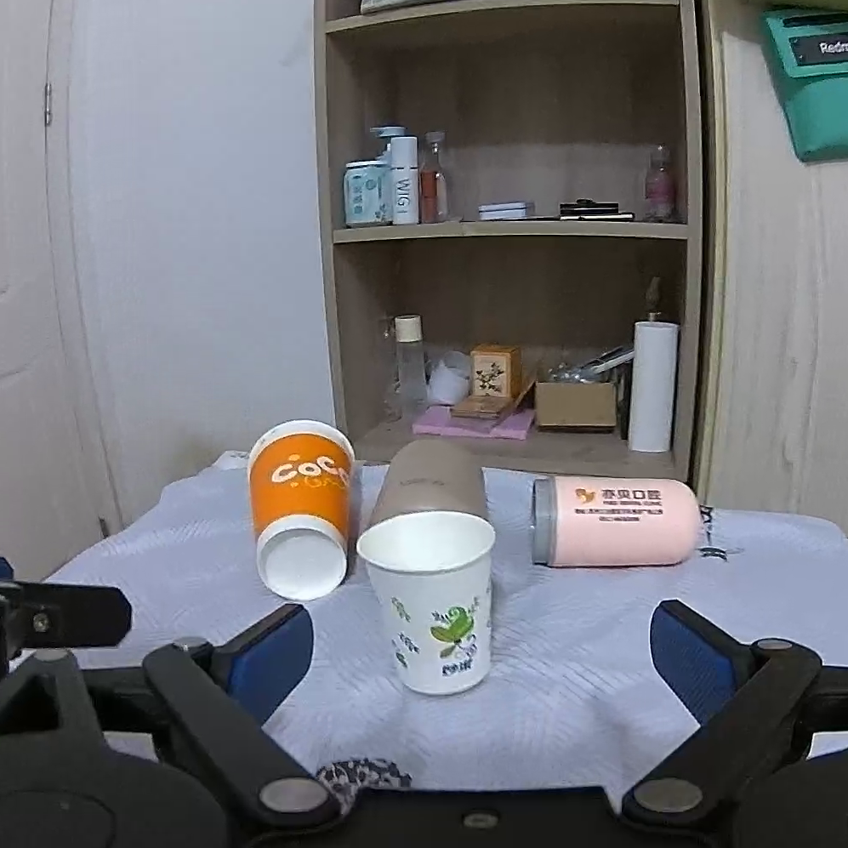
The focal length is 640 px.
in the image, relative to the orange paper cup at pixel column 304, row 506, is the white paper cup at pixel column 437, row 606 left or right? Answer in JSON.
Answer:
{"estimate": "right"}
Is the pink tumbler sitting left or right of the white paper cup at pixel column 437, row 606 in the photo? Answer in JSON.
Answer:
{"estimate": "right"}
Is the width of the pink tumbler under 30 mm? Answer in JSON.
Answer:
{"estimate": false}
